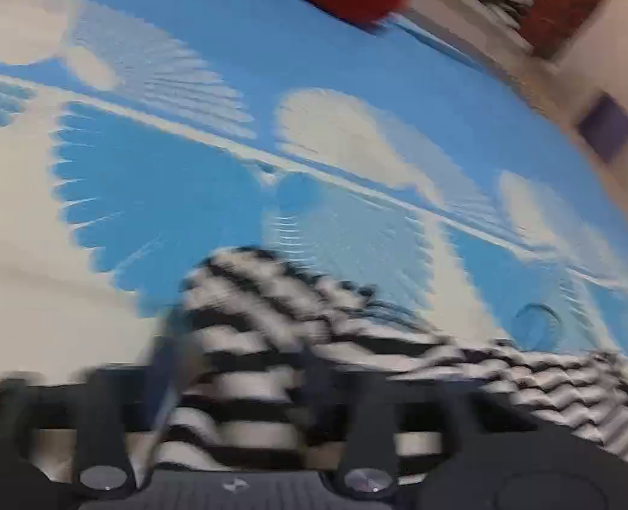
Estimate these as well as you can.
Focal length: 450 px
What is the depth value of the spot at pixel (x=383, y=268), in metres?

0.285 m

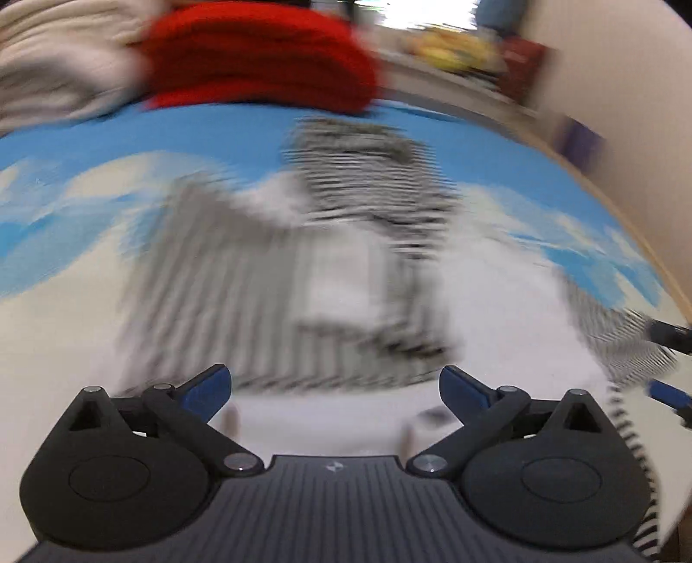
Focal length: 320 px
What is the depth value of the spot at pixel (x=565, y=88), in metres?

0.981 m

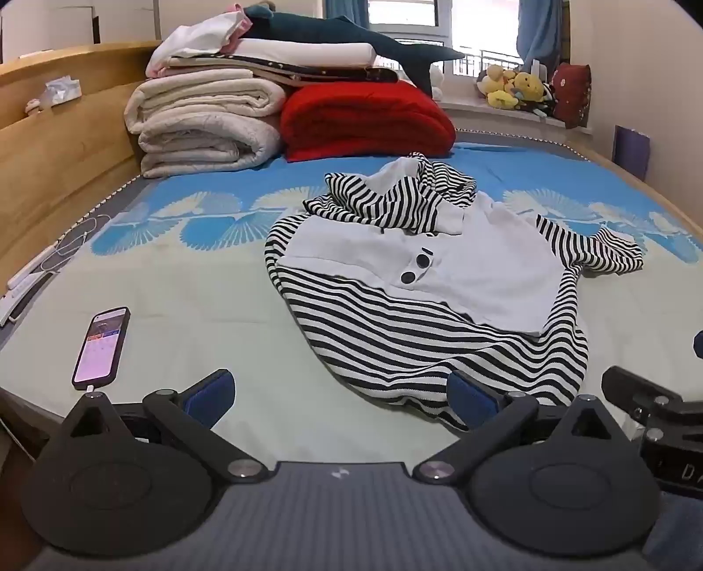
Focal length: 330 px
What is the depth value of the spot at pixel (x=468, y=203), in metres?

0.630 m

